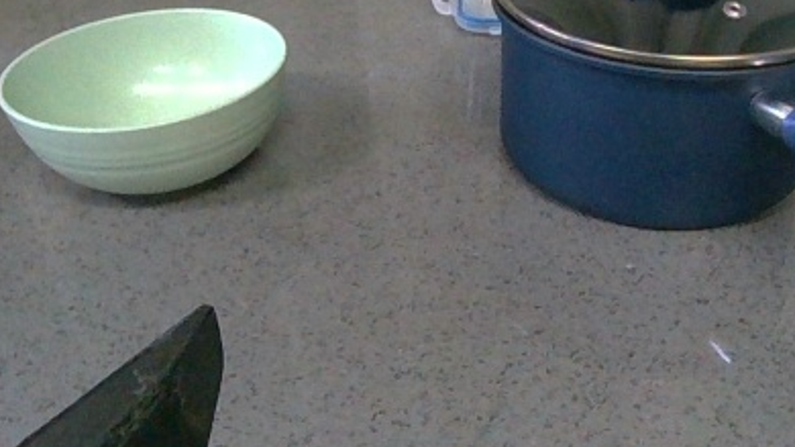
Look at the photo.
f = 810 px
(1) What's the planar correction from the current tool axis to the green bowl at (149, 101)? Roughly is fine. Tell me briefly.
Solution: Go 19 cm left and 13 cm down.
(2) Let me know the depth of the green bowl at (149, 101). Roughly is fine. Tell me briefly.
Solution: Around 45 cm.
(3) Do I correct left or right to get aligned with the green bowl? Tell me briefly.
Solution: Left, as far as I can tell.
